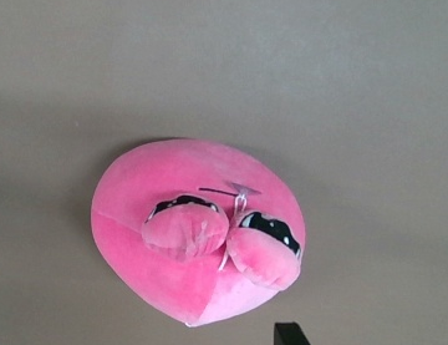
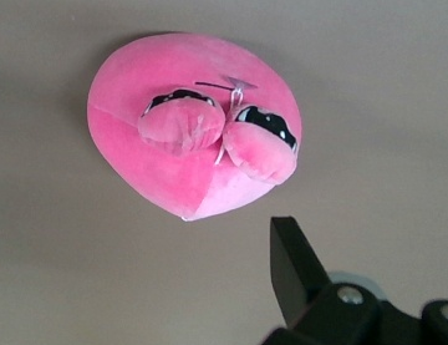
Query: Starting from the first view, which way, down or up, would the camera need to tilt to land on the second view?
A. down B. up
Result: A
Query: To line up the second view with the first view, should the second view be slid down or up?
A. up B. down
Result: B
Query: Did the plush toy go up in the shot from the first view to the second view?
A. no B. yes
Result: B
